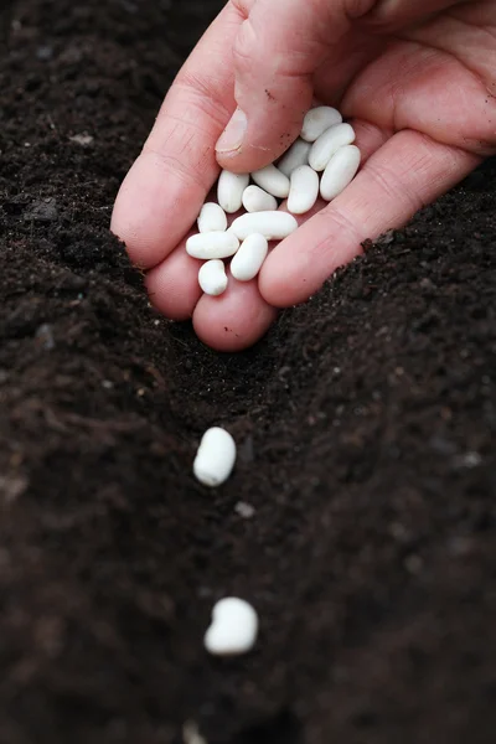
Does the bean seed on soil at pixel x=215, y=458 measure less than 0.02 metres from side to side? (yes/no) yes
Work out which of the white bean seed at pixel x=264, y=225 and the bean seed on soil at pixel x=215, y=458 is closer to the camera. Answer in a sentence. Measured from the camera, the closer of the white bean seed at pixel x=264, y=225 and the bean seed on soil at pixel x=215, y=458 is the bean seed on soil.
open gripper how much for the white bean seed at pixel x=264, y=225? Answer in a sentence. In reality, the white bean seed at pixel x=264, y=225 is 0.007 metres wide.
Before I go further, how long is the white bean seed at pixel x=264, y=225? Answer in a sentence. The longest side of the white bean seed at pixel x=264, y=225 is approximately 0.016 metres.
